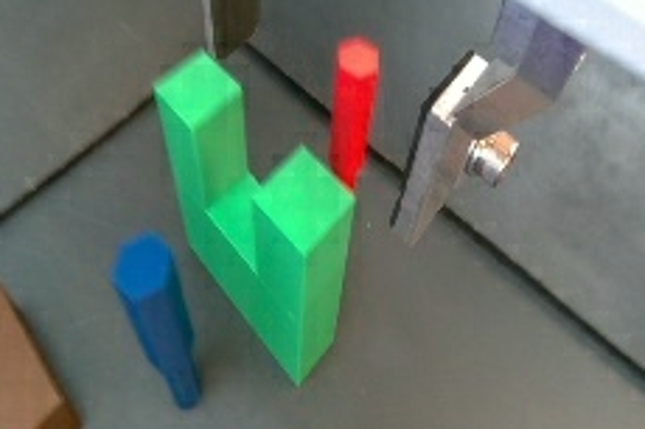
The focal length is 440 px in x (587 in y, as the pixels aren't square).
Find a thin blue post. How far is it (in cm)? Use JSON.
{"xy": [147, 278], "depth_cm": 15.8}
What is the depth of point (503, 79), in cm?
9.5
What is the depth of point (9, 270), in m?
0.273
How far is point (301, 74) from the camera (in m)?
0.360
